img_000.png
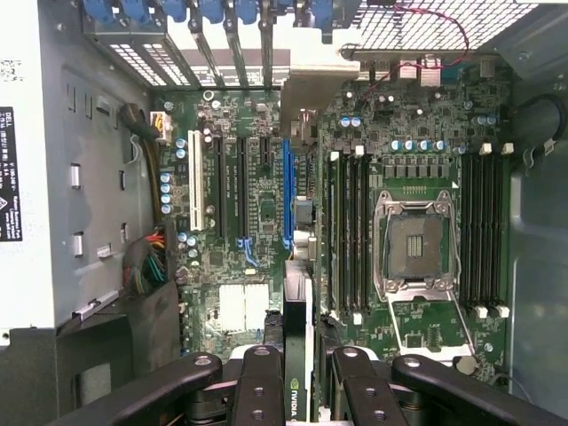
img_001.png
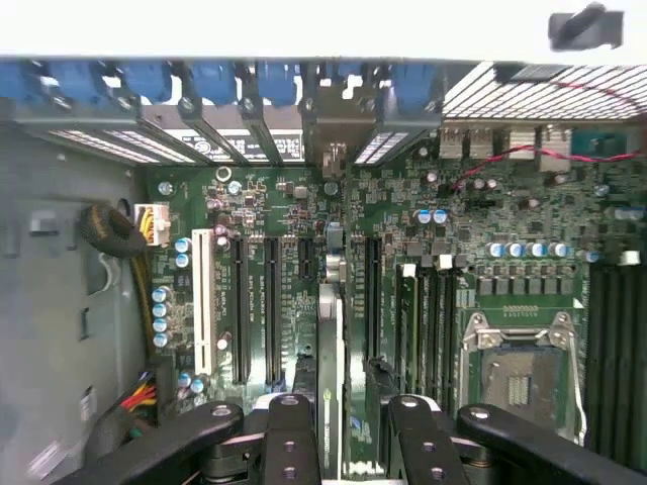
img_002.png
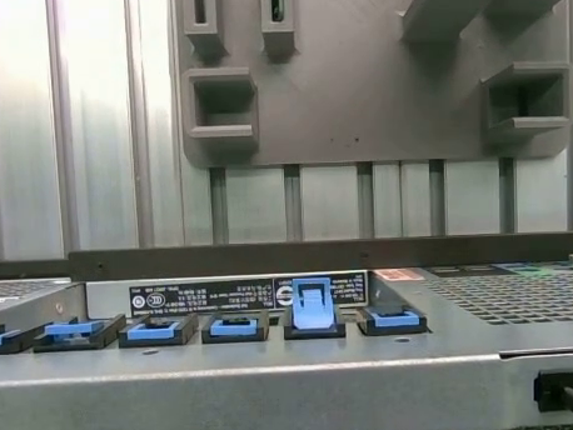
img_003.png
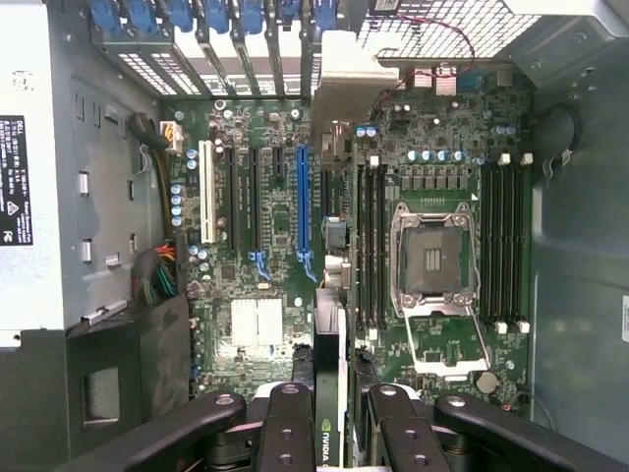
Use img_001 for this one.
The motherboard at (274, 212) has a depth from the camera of 24 cm.
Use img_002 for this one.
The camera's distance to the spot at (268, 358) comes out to 11 cm.
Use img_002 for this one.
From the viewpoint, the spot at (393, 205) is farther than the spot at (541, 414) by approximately 17 cm.
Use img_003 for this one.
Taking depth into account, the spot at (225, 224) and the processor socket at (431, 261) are 19 cm apart.
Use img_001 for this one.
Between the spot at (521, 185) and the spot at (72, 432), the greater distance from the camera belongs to the spot at (521, 185).
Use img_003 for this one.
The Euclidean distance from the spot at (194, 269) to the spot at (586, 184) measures 32 cm.
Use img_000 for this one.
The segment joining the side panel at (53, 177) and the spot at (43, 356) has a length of 9 cm.
